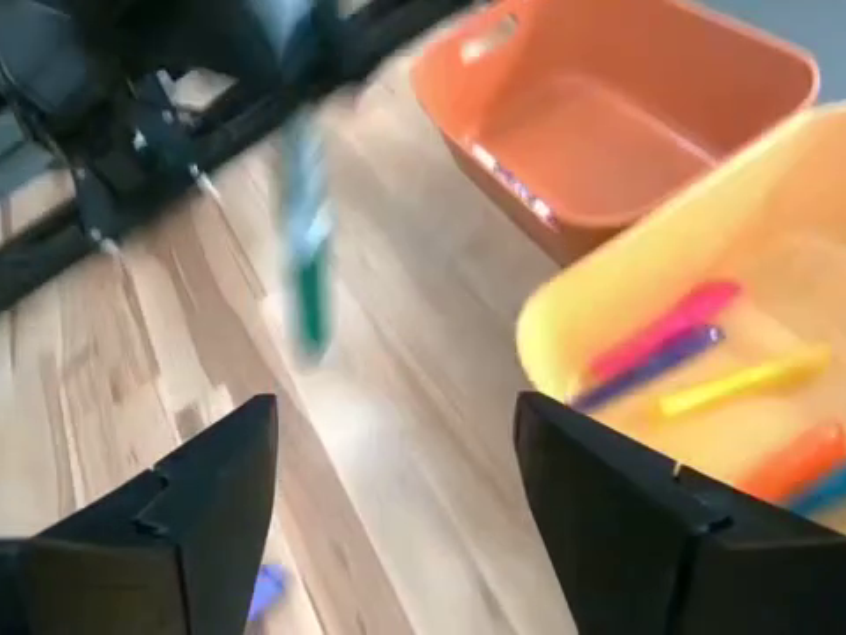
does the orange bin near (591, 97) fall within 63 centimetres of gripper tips Yes
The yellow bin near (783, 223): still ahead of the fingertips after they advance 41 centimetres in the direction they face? No
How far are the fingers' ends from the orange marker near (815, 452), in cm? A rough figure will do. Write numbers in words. Twenty-five centimetres
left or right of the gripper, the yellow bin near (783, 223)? Right
